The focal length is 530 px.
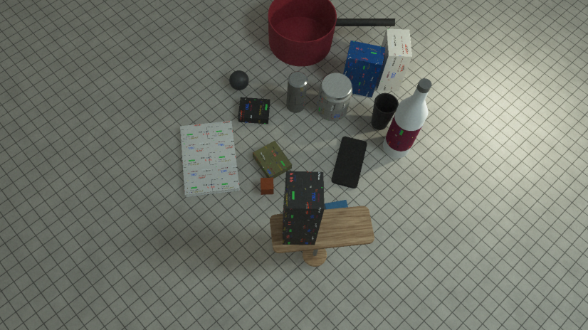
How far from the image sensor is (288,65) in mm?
1606

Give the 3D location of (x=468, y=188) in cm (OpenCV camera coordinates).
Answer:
(47.4, 6.3, 145.1)

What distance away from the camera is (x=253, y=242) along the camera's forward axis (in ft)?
4.441

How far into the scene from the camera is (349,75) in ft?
4.915

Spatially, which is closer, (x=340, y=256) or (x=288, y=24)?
(x=340, y=256)

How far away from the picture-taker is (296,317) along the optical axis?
1275mm

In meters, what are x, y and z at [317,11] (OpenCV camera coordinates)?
(0.073, -0.473, 1.646)

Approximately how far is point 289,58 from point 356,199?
473 millimetres

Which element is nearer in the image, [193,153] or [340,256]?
[340,256]

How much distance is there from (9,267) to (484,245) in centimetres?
119.2

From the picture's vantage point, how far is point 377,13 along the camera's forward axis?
1.713 meters

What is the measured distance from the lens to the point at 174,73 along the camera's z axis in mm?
1573

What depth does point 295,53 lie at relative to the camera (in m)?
1.552

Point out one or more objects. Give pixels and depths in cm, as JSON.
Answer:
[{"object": "cup", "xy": [385, 106], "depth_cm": 149.3}, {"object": "phone", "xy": [349, 162], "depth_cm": 145.9}, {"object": "book", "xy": [208, 158], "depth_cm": 143.6}, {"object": "box", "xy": [394, 59], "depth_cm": 144.9}]

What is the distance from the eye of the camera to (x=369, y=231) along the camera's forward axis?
3.841 feet

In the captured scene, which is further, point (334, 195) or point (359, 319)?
point (334, 195)

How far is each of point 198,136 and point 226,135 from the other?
74mm

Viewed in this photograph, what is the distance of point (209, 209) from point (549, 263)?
2.899 feet
